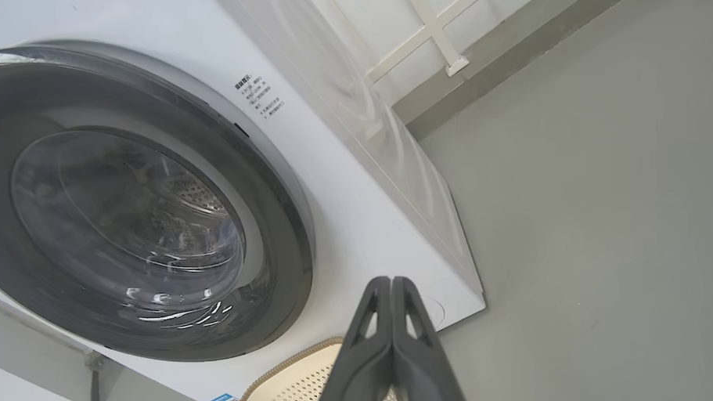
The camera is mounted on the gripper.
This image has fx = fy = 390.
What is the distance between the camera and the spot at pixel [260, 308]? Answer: Looks like 53.8 cm.
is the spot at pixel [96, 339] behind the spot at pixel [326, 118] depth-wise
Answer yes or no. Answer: Yes
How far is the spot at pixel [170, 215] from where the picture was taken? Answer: Estimated at 57.6 cm.
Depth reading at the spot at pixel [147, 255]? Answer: Somewhere near 61.8 cm.
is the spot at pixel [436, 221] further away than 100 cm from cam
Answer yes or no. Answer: No
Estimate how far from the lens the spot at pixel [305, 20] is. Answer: Estimated at 60.0 cm.
